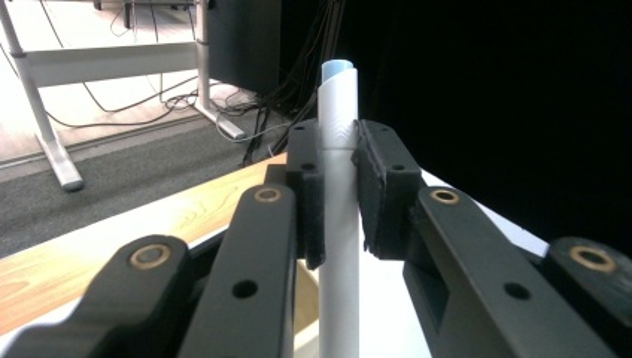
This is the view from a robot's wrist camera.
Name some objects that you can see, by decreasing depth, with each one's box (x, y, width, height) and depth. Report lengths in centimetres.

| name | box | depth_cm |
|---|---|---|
| black cable | [241, 107, 30, 60] | 166.5 |
| gray metal desk frame | [0, 0, 244, 191] | 123.4 |

